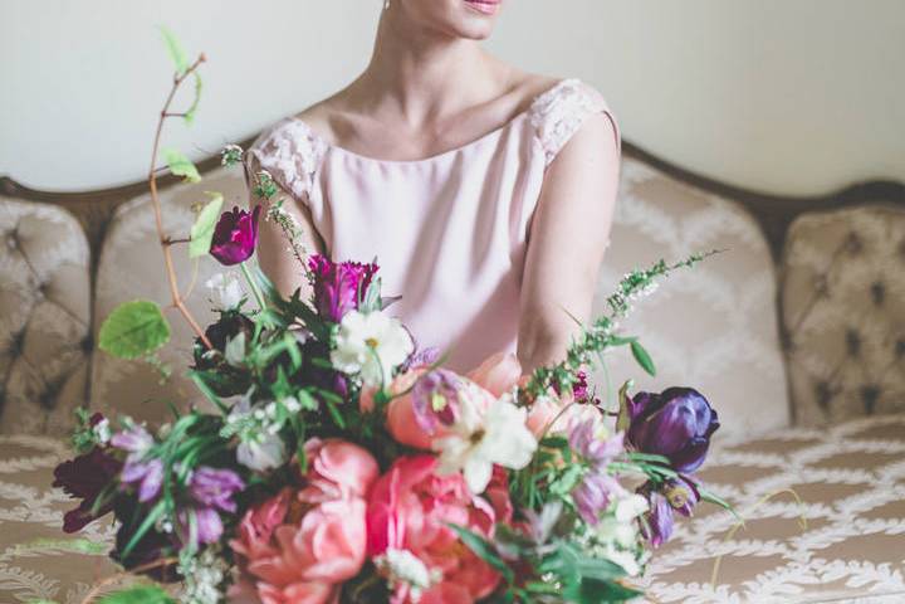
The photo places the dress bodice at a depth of 1.8 meters.
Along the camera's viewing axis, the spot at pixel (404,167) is 1.8 meters out.
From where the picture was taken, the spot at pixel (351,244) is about 1.8 meters away.
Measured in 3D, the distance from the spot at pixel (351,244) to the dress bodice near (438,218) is 0.1 meters.
